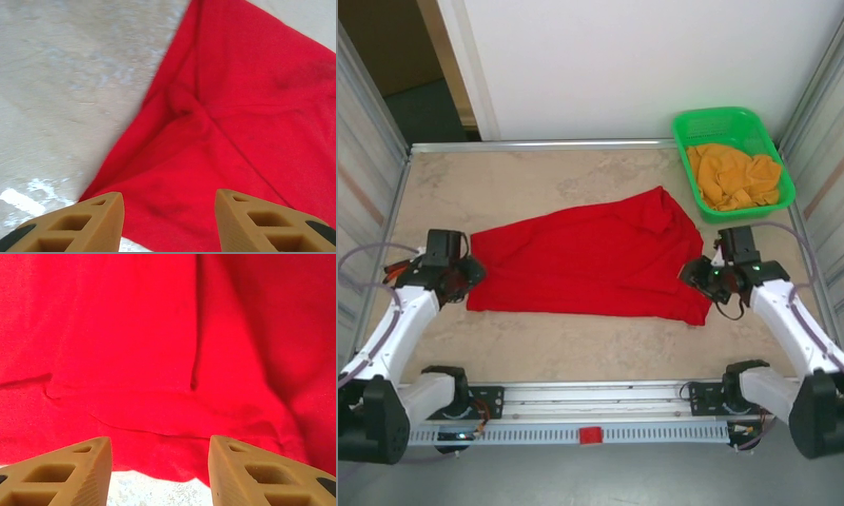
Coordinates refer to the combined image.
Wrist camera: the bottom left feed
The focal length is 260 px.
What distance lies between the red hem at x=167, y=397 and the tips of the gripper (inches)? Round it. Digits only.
3
